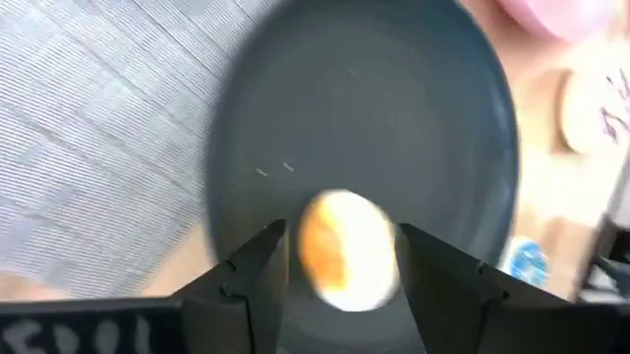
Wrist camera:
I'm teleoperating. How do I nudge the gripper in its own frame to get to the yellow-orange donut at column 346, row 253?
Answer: Shift 2 mm right, 21 mm down and 22 mm forward.
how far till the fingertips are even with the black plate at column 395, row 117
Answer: 87 mm more.
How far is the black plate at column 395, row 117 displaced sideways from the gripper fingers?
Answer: Estimate: 34 mm right.
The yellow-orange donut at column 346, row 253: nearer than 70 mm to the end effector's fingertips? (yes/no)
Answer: Yes
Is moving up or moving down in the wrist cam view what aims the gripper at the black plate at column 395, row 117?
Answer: Go up.
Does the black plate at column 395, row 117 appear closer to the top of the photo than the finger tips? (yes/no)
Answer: Yes.
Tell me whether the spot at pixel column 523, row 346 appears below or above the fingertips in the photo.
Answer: The spot at pixel column 523, row 346 appears below the fingertips in the photo.
